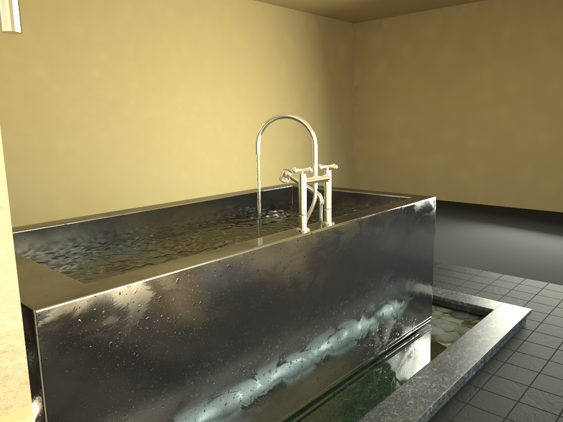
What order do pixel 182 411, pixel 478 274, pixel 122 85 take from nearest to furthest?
1. pixel 182 411
2. pixel 478 274
3. pixel 122 85

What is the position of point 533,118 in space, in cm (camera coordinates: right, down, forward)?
(314, -106, 609)

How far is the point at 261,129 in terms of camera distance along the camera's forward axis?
199 cm

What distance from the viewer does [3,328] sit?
0.42 meters

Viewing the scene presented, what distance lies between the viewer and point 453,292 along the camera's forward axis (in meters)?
3.10

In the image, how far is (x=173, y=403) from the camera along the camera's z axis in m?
1.49

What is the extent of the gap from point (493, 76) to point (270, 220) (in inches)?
193

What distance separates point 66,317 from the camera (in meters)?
1.21

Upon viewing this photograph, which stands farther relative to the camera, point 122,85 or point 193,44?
point 193,44

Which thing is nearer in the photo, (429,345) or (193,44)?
(429,345)

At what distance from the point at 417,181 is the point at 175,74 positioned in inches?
153

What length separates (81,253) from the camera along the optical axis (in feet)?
6.88

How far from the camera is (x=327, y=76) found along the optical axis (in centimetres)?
727

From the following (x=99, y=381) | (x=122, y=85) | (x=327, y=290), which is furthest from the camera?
(x=122, y=85)

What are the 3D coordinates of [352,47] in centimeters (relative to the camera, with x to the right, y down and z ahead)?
(112, -245, 766)

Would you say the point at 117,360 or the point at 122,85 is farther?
the point at 122,85

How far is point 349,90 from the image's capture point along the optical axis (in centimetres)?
771

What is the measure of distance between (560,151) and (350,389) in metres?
5.11

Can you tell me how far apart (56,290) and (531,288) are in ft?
10.3

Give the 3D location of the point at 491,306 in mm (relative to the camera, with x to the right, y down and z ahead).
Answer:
(1230, 606, 2858)

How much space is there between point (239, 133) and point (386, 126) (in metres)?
2.58

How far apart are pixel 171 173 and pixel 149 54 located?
1.27 metres

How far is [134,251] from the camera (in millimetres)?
2106
